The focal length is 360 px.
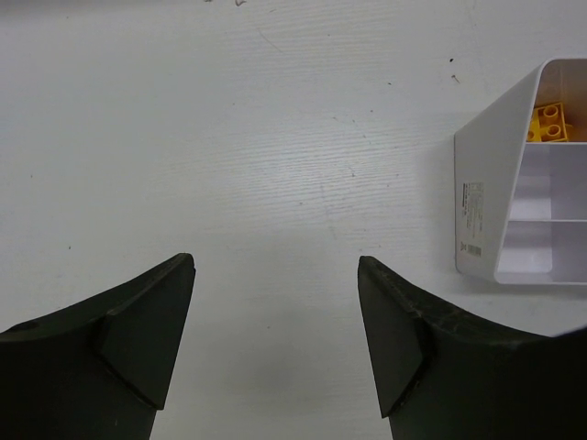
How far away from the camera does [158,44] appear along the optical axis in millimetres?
373

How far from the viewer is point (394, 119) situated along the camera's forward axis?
0.36 metres

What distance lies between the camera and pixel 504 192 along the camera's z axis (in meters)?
0.26

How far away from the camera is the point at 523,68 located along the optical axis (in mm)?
354

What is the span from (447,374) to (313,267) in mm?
287

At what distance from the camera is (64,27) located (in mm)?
379

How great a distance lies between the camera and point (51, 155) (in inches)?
14.61

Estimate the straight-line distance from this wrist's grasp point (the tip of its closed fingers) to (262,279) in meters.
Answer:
0.21

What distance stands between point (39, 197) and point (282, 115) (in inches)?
10.39

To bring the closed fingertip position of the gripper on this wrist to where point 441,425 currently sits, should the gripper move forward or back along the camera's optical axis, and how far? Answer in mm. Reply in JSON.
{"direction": "back", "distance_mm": 77}

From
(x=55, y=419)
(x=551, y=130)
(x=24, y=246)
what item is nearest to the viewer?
(x=55, y=419)

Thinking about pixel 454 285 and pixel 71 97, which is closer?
pixel 454 285

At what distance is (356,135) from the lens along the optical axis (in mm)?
358

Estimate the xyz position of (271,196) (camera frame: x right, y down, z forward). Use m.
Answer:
(-0.014, -0.027, 0.358)

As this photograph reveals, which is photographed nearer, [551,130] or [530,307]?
[551,130]

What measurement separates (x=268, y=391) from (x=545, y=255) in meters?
0.29

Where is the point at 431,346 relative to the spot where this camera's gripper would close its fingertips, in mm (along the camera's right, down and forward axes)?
(35, 8, -77)

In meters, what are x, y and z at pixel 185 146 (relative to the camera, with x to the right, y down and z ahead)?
(-0.102, -0.078, 0.365)

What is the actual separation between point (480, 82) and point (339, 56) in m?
0.14

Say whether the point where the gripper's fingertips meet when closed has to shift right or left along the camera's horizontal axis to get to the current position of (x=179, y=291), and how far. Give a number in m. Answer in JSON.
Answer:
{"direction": "left", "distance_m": 0.034}

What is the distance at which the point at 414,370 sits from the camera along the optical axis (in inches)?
3.23

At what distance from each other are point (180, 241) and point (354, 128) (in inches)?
8.15

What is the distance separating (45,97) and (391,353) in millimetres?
430

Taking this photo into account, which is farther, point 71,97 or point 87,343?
point 71,97

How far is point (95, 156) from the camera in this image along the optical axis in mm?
369

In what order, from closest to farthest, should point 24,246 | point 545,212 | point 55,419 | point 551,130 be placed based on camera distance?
point 55,419 → point 551,130 → point 545,212 → point 24,246

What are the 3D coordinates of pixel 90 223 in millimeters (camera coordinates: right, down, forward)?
(-200, 0, 365)
